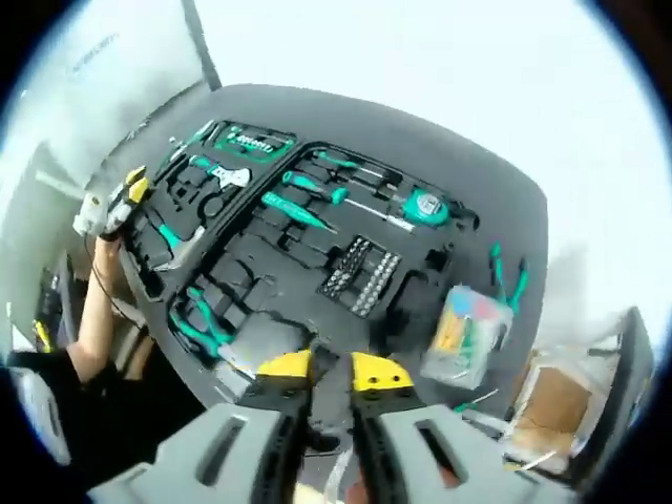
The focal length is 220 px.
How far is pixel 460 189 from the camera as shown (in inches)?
12.19

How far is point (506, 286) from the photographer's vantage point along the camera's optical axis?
236mm

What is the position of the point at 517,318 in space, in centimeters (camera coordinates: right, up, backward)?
(25.1, -9.2, -21.6)

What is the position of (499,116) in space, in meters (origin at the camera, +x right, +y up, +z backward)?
(0.309, 0.252, -0.268)

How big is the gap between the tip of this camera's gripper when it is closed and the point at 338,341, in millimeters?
95

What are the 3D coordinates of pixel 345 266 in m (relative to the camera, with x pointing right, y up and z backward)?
(0.014, -0.017, -0.251)

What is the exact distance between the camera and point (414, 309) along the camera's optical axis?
227 mm

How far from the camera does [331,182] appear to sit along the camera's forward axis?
12.36 inches

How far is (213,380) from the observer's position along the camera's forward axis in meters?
0.200

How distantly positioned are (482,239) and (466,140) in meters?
0.252

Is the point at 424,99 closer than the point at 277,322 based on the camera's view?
No

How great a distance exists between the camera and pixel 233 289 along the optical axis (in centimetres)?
24.8

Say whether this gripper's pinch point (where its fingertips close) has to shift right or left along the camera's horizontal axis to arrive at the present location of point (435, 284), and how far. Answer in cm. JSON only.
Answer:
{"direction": "right", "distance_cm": 10.7}

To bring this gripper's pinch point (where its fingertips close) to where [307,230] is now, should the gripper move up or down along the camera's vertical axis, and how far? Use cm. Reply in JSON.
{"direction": "up", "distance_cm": 8.2}

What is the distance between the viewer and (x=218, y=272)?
261mm

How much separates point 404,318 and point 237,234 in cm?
23.7

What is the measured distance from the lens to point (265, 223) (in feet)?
0.947

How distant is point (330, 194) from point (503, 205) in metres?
0.298

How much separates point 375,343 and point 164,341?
275 millimetres

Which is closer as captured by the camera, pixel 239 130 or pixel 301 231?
pixel 301 231

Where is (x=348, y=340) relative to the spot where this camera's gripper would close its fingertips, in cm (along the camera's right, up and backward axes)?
(0.4, -3.6, -8.8)

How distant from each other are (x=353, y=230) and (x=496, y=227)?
0.745 feet

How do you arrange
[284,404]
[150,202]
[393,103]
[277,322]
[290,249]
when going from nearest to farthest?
[284,404]
[277,322]
[290,249]
[150,202]
[393,103]

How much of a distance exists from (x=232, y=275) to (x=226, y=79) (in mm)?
792

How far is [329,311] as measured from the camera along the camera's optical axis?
23.1cm

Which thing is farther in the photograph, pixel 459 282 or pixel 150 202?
pixel 150 202

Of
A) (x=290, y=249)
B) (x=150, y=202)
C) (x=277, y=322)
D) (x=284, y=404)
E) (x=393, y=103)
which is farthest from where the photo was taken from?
(x=393, y=103)
